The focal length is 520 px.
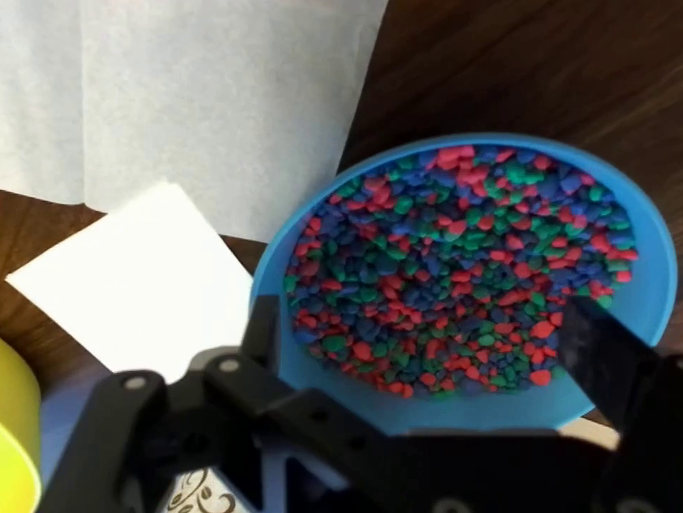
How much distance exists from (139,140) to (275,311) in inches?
5.55

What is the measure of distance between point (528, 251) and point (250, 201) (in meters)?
0.133

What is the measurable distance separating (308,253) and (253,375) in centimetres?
12.7

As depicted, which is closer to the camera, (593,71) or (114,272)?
(593,71)

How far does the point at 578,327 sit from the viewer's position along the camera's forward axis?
0.498ft

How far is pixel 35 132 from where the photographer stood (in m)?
0.237

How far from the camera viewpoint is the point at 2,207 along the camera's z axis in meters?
0.261

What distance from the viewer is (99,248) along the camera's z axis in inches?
10.82

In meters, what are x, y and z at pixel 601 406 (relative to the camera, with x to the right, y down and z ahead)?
(0.068, 0.039, 0.139)

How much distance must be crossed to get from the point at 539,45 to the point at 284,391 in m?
0.189

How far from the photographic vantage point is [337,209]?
0.729 ft

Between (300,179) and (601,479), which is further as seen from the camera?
(300,179)

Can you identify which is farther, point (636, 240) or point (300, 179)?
point (300, 179)

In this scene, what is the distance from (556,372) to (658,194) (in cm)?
10.1

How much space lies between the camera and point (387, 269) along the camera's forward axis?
0.240 m

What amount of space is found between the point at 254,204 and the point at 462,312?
0.387ft

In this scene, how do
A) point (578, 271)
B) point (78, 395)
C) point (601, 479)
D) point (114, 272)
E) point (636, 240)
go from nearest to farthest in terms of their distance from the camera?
point (601, 479) → point (636, 240) → point (578, 271) → point (114, 272) → point (78, 395)

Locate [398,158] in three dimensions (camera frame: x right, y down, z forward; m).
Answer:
(0.019, -0.033, 0.179)

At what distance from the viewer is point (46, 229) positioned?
0.880ft

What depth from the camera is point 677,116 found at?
24.0cm

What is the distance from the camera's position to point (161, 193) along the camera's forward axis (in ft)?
0.842

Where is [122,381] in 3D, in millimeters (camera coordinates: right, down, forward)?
(-44, 25, 104)

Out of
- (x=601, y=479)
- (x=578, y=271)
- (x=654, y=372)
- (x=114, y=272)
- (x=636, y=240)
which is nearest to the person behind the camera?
(x=601, y=479)
